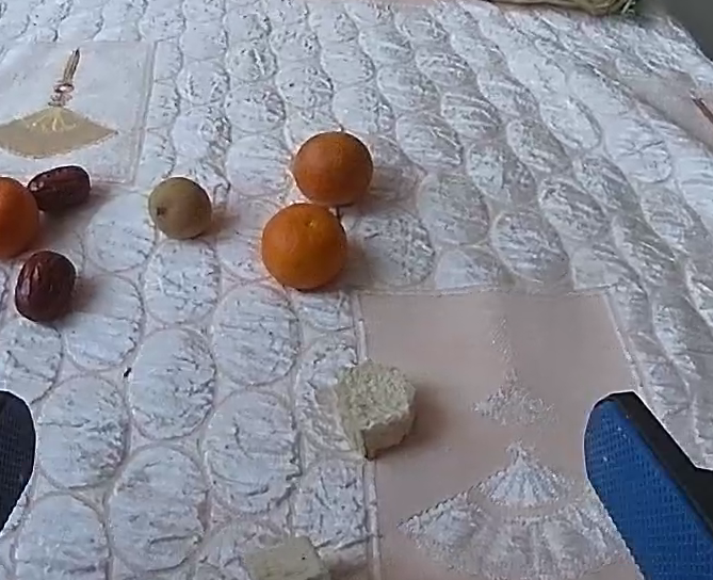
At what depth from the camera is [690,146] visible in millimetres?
304

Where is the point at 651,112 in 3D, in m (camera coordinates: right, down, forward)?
(0.163, -0.092, 0.325)

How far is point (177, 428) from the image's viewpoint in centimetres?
20.8

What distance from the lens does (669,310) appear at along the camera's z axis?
0.250 meters

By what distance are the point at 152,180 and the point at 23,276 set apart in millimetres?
83

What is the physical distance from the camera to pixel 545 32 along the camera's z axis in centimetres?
39.7

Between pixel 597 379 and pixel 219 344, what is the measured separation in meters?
0.138

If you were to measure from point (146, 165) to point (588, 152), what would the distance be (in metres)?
0.219

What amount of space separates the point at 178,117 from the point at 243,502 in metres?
0.204

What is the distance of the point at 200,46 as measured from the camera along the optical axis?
0.364 m

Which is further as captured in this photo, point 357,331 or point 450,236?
point 450,236

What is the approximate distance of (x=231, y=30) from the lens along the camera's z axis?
37.9 centimetres

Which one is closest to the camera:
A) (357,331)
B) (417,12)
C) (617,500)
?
(617,500)

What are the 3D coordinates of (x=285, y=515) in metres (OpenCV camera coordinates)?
(-0.021, 0.069, 0.192)

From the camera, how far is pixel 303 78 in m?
0.345

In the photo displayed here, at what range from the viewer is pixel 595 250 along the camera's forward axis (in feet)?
0.885

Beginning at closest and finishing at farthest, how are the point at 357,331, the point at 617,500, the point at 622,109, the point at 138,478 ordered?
the point at 617,500 < the point at 138,478 < the point at 357,331 < the point at 622,109

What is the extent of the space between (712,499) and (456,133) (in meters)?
0.264

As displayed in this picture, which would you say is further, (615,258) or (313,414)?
(615,258)

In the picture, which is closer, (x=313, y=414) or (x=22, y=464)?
(x=22, y=464)

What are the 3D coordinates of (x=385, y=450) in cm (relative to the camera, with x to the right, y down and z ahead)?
(1.0, 5.2, 20.9)

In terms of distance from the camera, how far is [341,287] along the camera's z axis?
0.252 meters

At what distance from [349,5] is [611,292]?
0.262m
